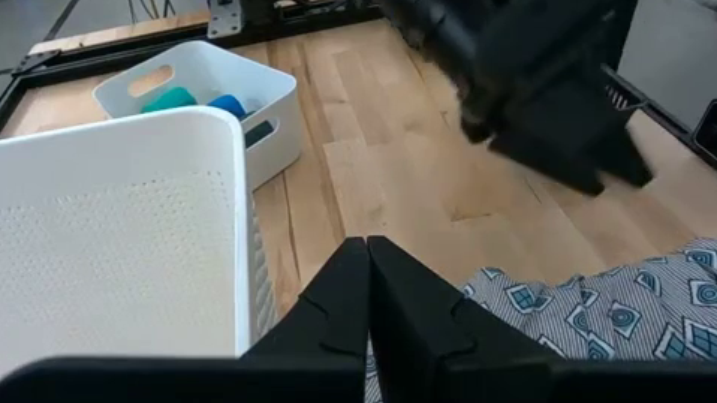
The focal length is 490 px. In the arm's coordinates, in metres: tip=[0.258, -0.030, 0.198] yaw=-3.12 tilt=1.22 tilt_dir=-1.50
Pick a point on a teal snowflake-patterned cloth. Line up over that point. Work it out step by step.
Teal snowflake-patterned cloth: at (699, 304)
Going straight down, the gripper lands: below the picture
Error right in the picture ≈ 0.156 m
Error up in the picture ≈ 0.066 m
Picture right, in the arm's axes = (cos(yaw), sin(yaw)) = (cos(-3.12), sin(-3.12)) = (-1.000, -0.022)
Picture up, in the arm's axes = (-sin(yaw), cos(yaw)) = (0.022, -1.000)
Move = error right × picture right + error up × picture up = 0.156 × (-1.000, -0.022) + 0.066 × (0.022, -1.000) = (-0.155, -0.069) m
New position = tip + move = (0.258, -0.030) + (-0.155, -0.069) = (0.103, -0.099) m
Distance to move = √((-0.155)² + (-0.069)²) = 0.170 m
Lined up to begin with (within 0.02 m)? 0.170 ≥ 0.02, so no
